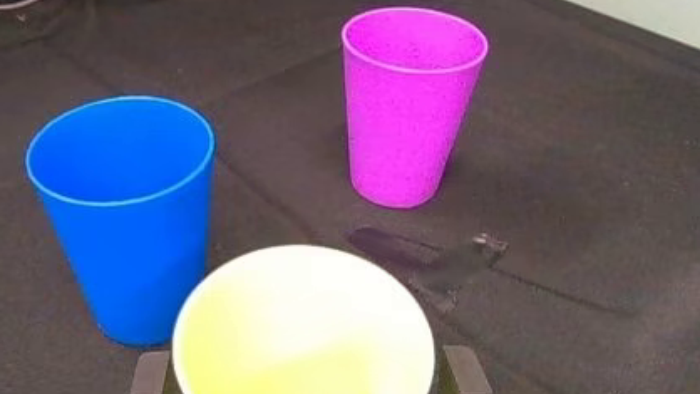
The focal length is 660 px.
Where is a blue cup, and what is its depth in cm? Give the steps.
Location: (118, 166)
Opposite edges: (107, 336), (124, 98)
Size in the image = sqrt((124 - 107)^2 + (336 - 98)^2) = 239 px
True size ≈ 9.2 cm
Depth = focal length * true size / size in the image = 660 * 9.2 / 239 = 25.4 cm
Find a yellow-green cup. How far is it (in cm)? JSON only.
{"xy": [303, 357], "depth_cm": 18.5}
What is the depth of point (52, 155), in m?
0.237
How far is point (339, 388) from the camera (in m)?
0.185
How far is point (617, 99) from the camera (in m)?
0.401
